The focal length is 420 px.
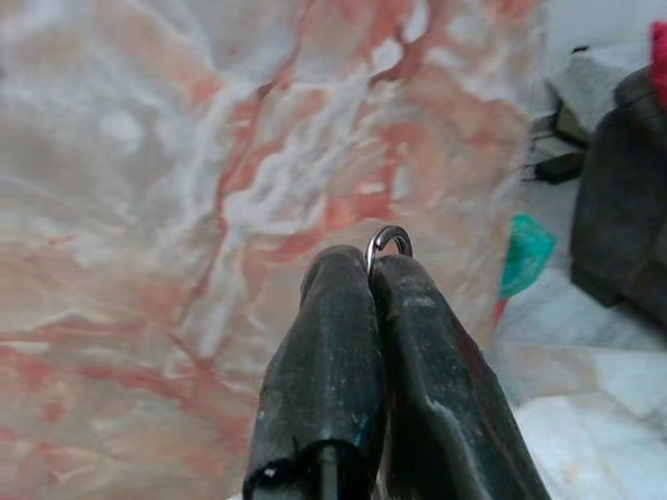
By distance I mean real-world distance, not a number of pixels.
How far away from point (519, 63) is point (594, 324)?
0.862m

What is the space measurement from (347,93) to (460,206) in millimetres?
187

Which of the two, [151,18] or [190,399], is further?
[190,399]

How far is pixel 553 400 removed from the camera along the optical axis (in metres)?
0.877

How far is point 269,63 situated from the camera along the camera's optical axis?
11.89 inches

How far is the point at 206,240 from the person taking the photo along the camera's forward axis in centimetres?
35.2

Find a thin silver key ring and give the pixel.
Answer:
(387, 238)

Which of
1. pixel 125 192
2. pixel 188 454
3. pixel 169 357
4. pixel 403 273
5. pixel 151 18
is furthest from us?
pixel 188 454

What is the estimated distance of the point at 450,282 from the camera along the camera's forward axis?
1.668ft

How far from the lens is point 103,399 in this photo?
393 mm

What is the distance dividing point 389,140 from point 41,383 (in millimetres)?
368

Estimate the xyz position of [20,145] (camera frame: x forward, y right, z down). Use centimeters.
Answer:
(26.8, -20.0, -6.1)

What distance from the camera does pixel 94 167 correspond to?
29.1 cm

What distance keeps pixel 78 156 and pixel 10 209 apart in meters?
0.059

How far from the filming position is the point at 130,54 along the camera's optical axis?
10.52 inches

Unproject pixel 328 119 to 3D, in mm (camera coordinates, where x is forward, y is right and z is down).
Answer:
(341, -3, -99)

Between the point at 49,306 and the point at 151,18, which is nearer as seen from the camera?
the point at 151,18

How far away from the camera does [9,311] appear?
319 mm
